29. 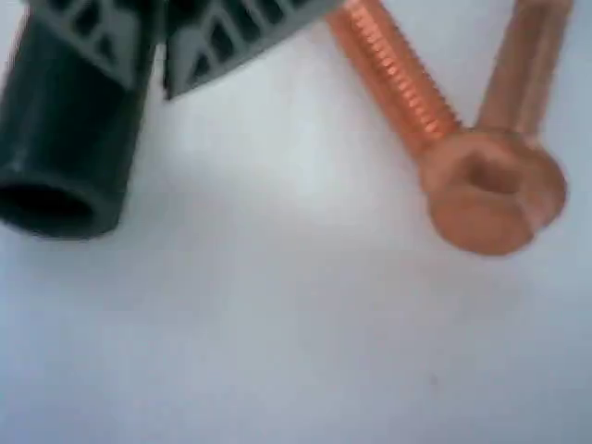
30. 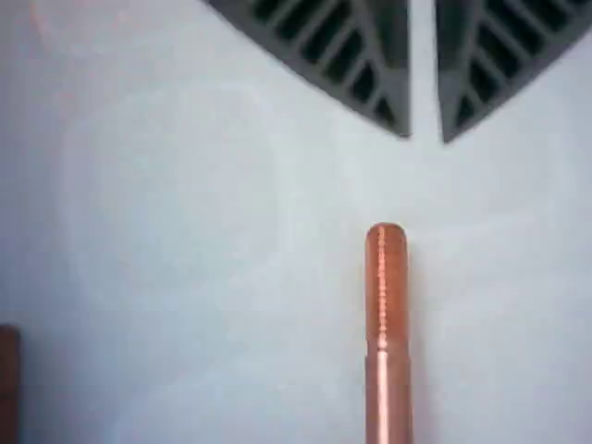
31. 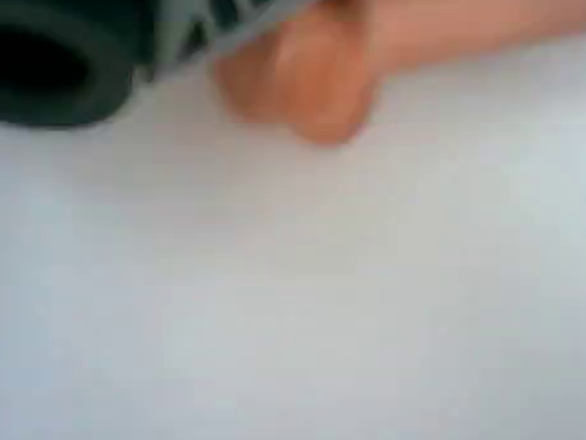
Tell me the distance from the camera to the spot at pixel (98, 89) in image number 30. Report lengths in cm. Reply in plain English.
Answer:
Judging by eye, the spot at pixel (98, 89) in image number 30 is 17.7cm from the camera.
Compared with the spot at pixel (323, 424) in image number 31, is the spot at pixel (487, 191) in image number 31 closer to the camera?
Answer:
yes
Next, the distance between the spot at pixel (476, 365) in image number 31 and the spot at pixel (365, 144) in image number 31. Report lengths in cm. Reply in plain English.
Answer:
The spot at pixel (476, 365) in image number 31 and the spot at pixel (365, 144) in image number 31 sit about 6.7cm from each other.
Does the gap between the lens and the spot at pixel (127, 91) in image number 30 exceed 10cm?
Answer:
yes
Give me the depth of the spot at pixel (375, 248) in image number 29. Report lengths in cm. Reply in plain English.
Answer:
Relative to the camera, the spot at pixel (375, 248) in image number 29 sits at a depth of 16.0cm.
